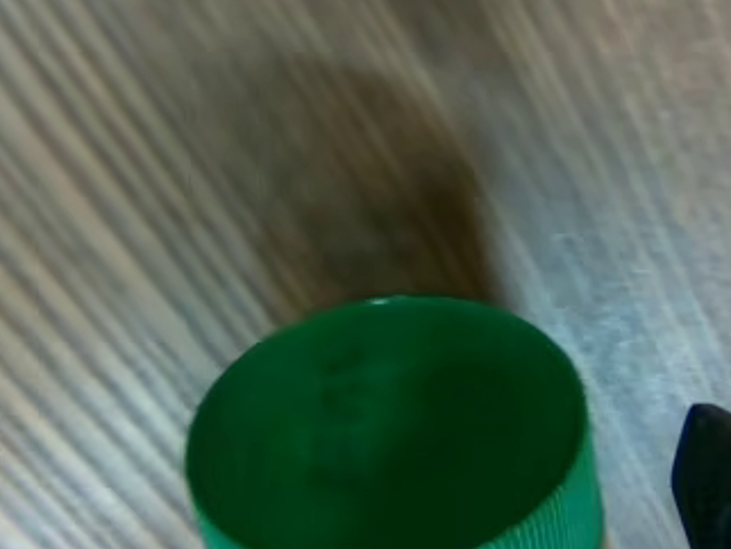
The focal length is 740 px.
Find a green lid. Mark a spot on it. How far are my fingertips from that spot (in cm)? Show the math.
Where the fingertips would meet: at (320, 439), depth ≈ 9.5 cm
Green lid: at (391, 432), depth ≈ 11.4 cm
Forward = object depth − fingertip depth = 11.4 − 9.5 = 1.9 cm
Right of the fingertips ≈ 1.1 cm
Down from the fingertips ≈ 0.6 cm
Distance = √(forward² + right² + down²) = √(1.9² + 1.1² + 0.6²) = 2.3 cm
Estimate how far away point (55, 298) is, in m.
0.156
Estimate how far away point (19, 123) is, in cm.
14.1
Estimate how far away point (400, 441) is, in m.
0.112
